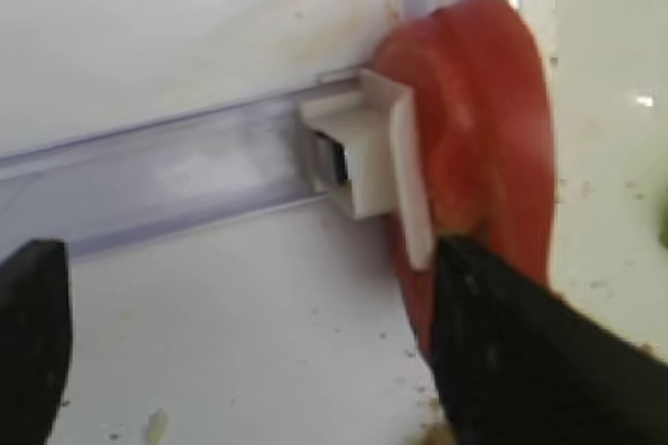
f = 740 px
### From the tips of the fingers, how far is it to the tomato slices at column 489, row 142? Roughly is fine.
3 in

